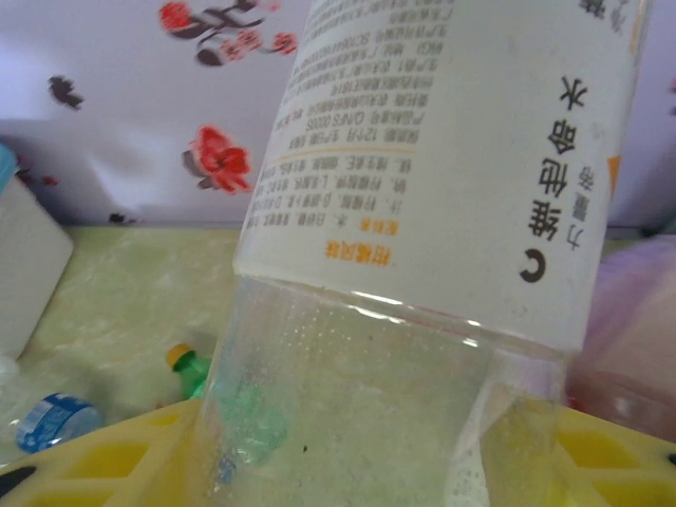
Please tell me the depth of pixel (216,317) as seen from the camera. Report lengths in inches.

approximately 21.0 inches

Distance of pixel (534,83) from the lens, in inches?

approximately 2.5 inches

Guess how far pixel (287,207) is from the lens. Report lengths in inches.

approximately 2.8 inches

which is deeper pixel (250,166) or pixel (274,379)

pixel (250,166)

